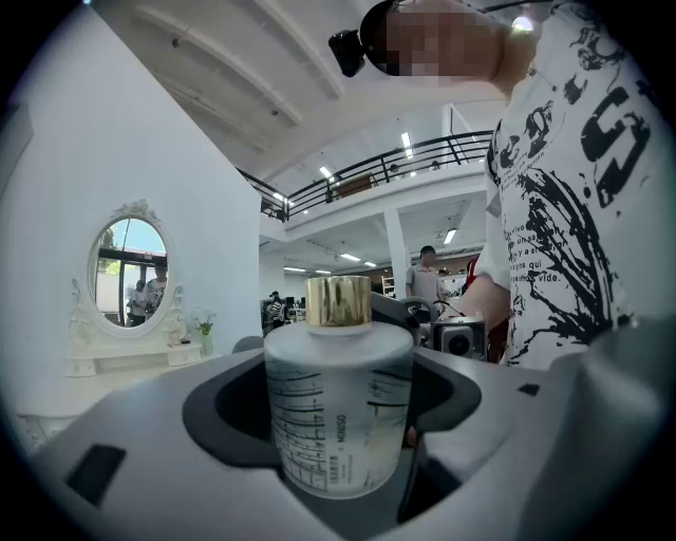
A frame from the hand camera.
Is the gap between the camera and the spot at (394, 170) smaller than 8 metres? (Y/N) Y
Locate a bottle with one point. (339, 407)
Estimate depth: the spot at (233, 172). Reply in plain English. The spot at (233, 172) lies at roughly 1.120 metres from the camera.
